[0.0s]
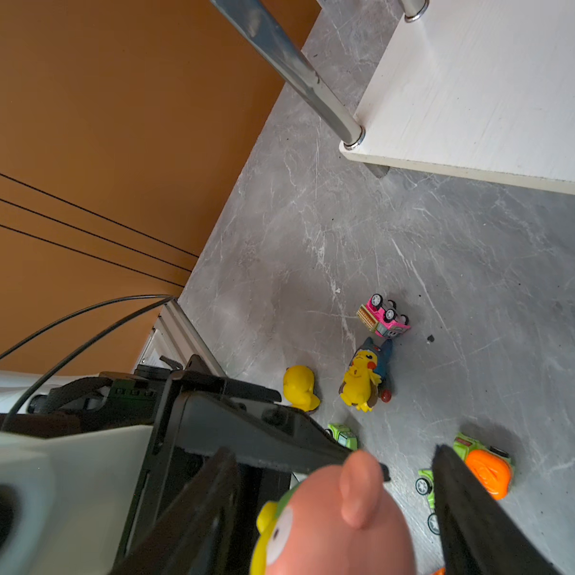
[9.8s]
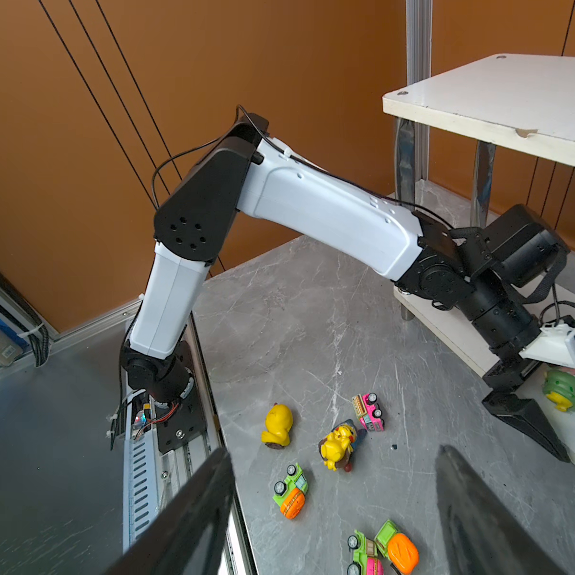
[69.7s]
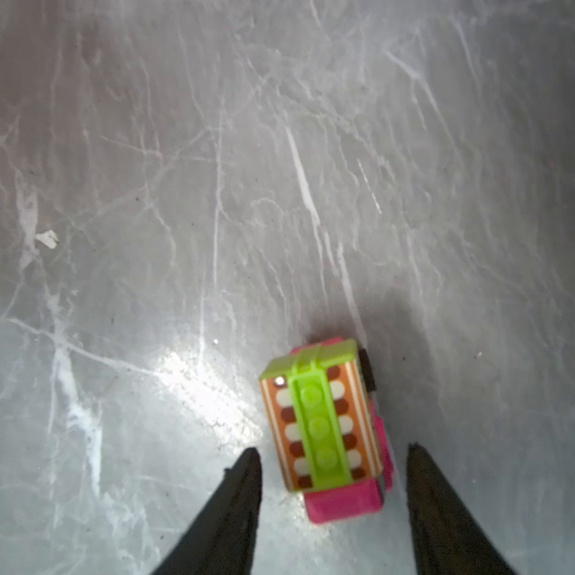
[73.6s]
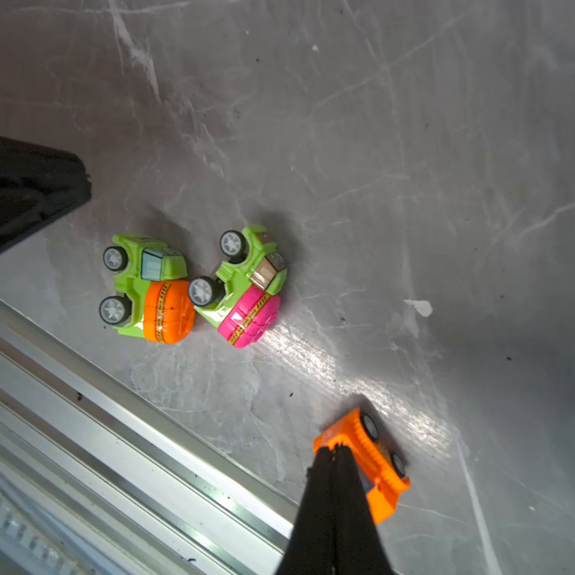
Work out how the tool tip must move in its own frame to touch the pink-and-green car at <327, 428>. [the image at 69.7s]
0.1 cm left; 1.6 cm up; 0.2 cm back
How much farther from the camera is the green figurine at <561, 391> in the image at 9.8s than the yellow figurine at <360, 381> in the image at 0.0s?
5.3 cm
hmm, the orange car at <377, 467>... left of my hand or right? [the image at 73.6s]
right
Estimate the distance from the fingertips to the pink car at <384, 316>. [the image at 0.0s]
23.9 cm
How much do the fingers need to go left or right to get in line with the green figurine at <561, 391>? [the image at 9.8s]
25.6 cm right
